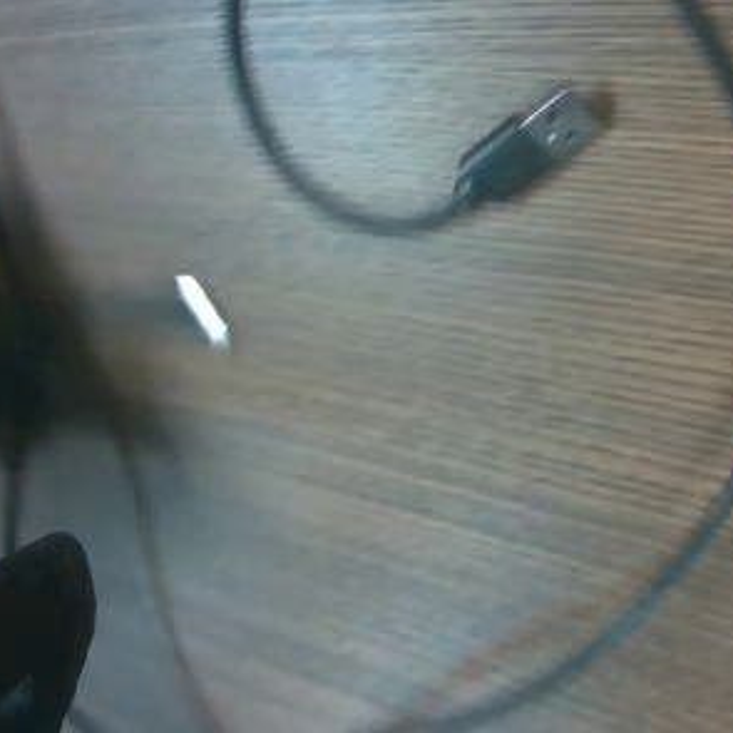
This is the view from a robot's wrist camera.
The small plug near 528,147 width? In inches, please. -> Close to 0.6 inches.
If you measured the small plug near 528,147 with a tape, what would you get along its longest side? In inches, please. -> 1.5 inches end to end.
